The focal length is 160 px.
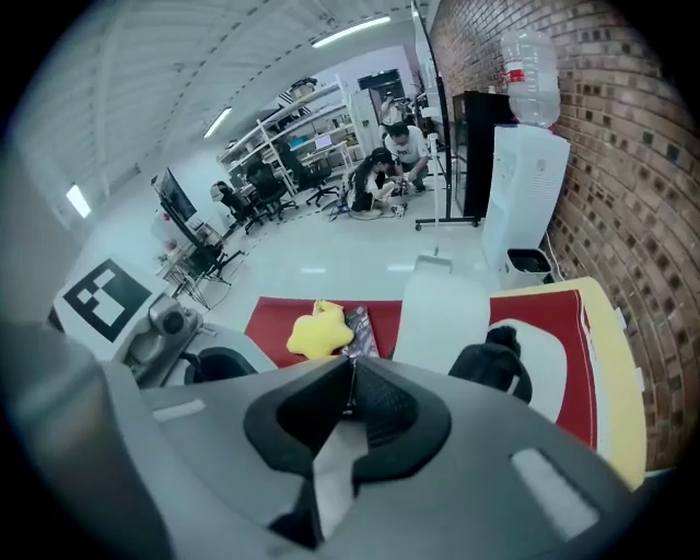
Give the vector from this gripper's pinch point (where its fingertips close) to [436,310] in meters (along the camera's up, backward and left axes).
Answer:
(0.024, -0.019, -0.076)

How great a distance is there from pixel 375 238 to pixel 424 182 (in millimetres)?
1256

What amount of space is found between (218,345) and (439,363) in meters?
0.18

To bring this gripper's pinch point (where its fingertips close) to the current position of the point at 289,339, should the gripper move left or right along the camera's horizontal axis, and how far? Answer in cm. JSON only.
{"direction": "left", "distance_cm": 7.9}

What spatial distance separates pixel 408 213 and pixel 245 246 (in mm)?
2725

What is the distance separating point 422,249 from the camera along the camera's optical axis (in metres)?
1.27

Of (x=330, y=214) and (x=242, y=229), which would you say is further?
(x=242, y=229)

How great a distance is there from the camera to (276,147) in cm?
301.4

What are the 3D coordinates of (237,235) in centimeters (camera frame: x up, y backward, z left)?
(88.7, -330.3, 263.6)

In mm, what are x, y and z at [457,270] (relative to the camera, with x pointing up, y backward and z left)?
(25, -1033, -725)

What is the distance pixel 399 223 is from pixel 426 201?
480mm

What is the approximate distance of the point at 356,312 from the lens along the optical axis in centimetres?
21.1

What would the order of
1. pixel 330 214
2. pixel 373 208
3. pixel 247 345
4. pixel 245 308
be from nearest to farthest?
1. pixel 247 345
2. pixel 245 308
3. pixel 373 208
4. pixel 330 214

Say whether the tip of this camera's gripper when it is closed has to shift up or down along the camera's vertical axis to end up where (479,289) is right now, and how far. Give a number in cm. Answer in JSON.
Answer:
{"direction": "up", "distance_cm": 4.1}

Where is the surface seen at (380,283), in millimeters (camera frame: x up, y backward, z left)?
(-70, -1210, -201)

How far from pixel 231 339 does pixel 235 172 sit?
5.20 meters

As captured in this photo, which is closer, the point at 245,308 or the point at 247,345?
the point at 247,345

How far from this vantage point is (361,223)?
5.902 ft

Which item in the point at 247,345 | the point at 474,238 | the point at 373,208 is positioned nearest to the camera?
the point at 247,345

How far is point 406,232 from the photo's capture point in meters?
1.47

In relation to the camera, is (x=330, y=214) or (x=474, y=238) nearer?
(x=474, y=238)

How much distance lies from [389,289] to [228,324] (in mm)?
1695

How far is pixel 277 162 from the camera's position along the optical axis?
10.649 ft

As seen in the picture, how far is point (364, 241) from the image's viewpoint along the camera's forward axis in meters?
1.58

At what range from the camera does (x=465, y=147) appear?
92.0cm

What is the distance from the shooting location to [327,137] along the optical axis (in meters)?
2.53

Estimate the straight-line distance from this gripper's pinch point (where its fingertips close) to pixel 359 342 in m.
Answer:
0.08
